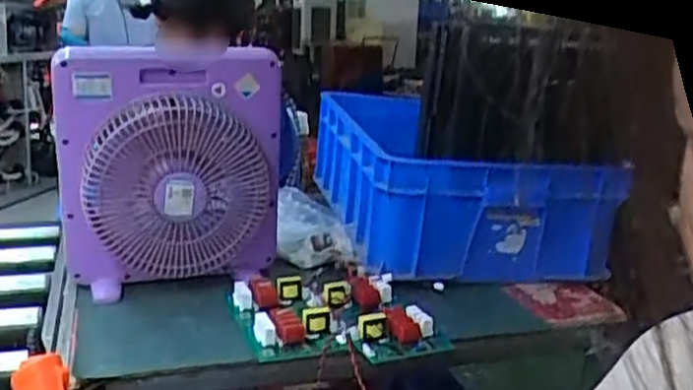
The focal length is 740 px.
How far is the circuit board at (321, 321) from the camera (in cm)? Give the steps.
Edges: (235, 317), (435, 323)
Physical span ≈ 27.5 cm
Apparent span = √((435 - 235)² + (323 - 317)²) = 200 px
Depth = focal length · physical span / apparent span = 740 · 27.5 / 200 = 101.8 cm
